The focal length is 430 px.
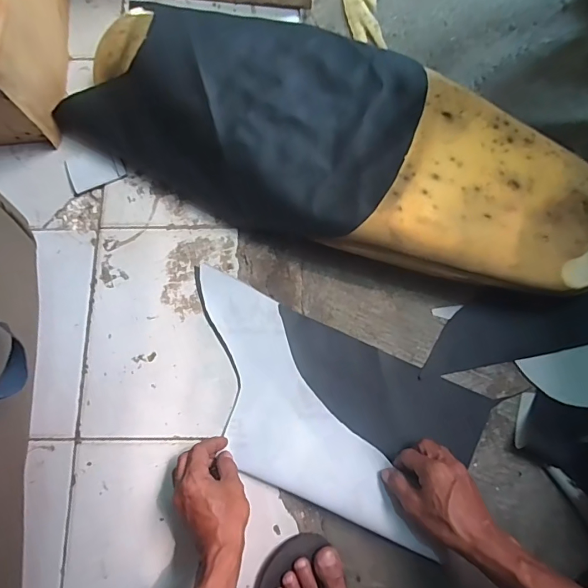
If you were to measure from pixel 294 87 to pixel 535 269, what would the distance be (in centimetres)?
36.7

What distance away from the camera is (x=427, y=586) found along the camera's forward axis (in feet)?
1.729

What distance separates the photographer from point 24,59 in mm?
580

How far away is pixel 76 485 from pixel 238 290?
1.074 feet

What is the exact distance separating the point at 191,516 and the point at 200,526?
1.7 cm

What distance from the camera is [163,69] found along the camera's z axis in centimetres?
55.0

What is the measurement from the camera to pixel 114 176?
656 millimetres

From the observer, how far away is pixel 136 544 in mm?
527

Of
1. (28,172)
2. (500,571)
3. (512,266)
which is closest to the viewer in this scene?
(500,571)

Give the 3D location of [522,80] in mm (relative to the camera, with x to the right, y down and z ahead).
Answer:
(356, -332, 693)

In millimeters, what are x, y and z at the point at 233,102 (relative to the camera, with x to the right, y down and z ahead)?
(-75, -234, 543)

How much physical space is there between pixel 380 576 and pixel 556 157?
0.550m

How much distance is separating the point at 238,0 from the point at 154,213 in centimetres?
38.5

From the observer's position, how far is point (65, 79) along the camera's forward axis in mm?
685

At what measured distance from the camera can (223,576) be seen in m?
0.417

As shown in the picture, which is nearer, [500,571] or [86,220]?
[500,571]

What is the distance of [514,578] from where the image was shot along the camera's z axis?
39.0 centimetres

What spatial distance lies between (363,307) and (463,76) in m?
0.405

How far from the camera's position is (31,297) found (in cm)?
51.4

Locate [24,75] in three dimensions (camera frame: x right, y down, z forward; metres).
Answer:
(-0.354, -0.285, 0.581)

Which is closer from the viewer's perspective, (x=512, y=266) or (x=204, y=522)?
(x=204, y=522)

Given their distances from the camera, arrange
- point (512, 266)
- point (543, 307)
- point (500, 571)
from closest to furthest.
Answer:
point (500, 571) < point (512, 266) < point (543, 307)

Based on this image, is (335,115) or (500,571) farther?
(335,115)
